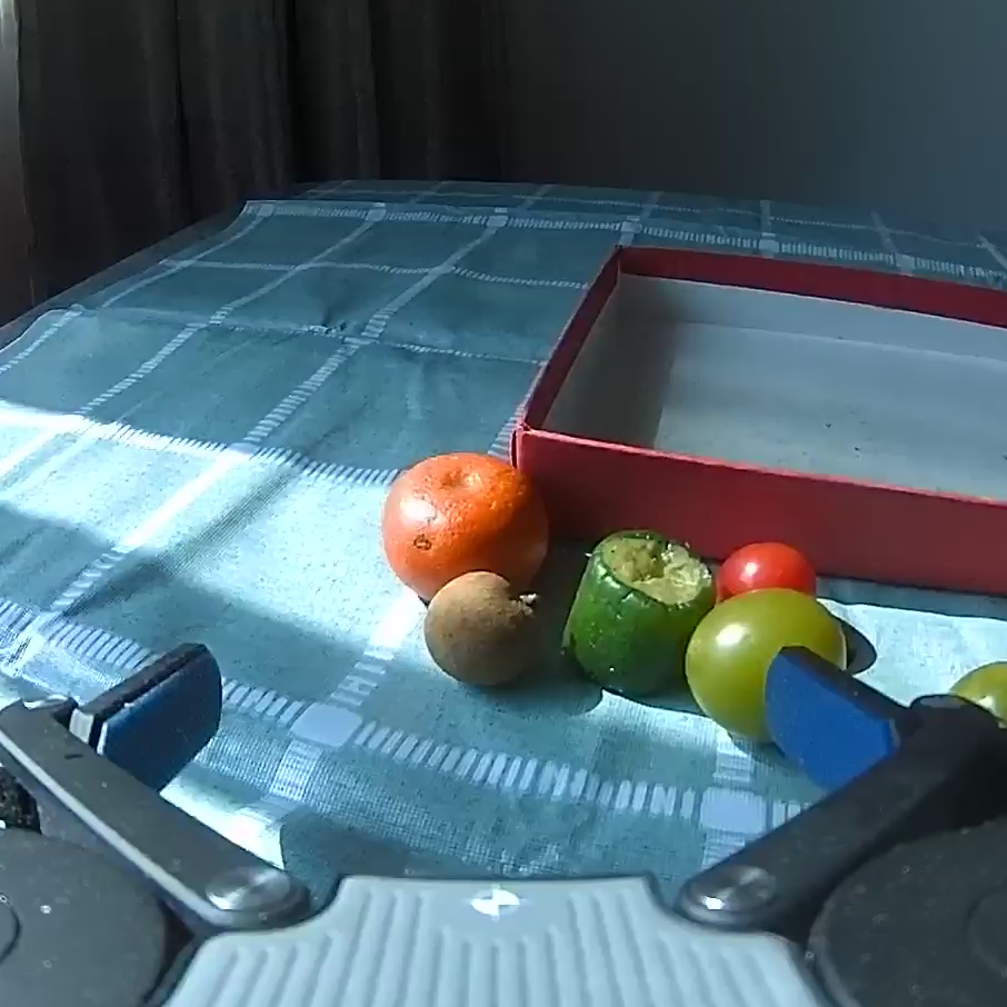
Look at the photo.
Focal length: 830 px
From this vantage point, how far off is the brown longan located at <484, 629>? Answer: The brown longan located at <484, 629> appears at a camera distance of 18.5 cm.
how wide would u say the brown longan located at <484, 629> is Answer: Side to side, the width of the brown longan located at <484, 629> is about 2.7 cm.
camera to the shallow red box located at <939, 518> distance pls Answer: Looking through the camera, the shallow red box located at <939, 518> is about 20.1 cm away.
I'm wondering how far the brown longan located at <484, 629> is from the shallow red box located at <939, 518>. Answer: The 3D distance between the shallow red box located at <939, 518> and the brown longan located at <484, 629> comes to 12.6 cm.
